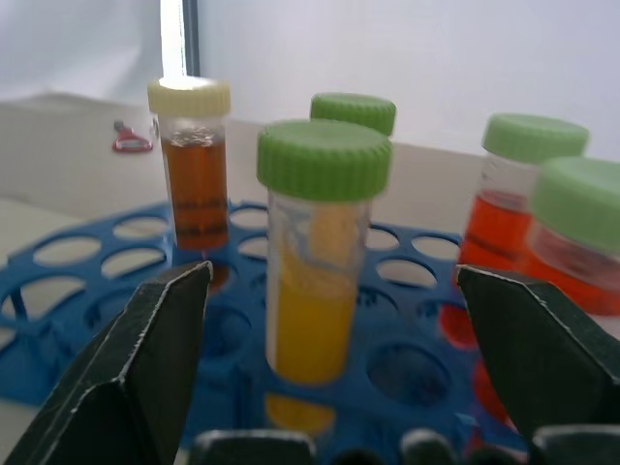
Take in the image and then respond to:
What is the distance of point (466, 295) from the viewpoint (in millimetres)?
97

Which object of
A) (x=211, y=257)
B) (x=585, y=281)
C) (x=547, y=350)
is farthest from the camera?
(x=211, y=257)

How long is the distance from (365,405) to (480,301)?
5.4 centimetres

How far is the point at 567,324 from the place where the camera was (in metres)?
0.065

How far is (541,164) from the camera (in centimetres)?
14.1

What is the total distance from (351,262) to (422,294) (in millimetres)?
71

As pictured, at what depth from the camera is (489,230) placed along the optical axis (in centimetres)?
16.1

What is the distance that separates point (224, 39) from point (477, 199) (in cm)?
87.9

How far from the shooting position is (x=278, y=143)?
0.098 m

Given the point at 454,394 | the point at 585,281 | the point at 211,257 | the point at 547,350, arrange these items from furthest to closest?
1. the point at 211,257
2. the point at 454,394
3. the point at 585,281
4. the point at 547,350

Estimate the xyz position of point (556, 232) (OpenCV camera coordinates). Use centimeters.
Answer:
(6.0, 0.0, 9.0)

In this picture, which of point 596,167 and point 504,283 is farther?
point 596,167

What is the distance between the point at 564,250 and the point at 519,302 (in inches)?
1.08

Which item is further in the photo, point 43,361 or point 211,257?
point 211,257

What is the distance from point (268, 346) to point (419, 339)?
5.7 centimetres

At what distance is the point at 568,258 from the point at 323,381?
0.265 ft

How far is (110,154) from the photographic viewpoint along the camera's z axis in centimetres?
45.3

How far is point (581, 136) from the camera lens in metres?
0.141

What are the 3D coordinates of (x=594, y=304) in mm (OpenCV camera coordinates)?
(74, 19, 97)

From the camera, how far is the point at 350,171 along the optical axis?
3.77 inches

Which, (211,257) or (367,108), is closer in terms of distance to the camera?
(367,108)

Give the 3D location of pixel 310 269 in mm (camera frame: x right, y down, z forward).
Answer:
(1, 11, 110)

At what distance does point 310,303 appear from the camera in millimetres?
115
